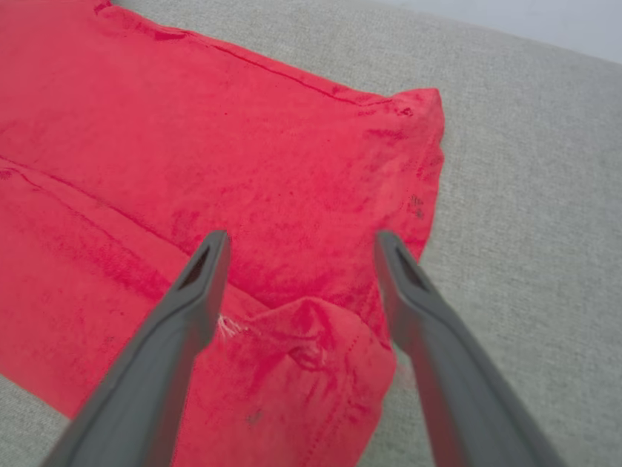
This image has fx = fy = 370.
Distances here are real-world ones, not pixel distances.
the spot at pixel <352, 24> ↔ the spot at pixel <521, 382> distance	27.4 cm
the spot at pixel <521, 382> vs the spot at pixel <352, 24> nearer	The spot at pixel <521, 382>
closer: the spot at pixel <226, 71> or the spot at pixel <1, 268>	The spot at pixel <1, 268>
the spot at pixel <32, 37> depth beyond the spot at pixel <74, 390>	9.7 cm
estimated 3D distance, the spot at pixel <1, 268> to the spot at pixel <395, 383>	19.9 cm
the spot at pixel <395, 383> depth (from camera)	16.6 cm
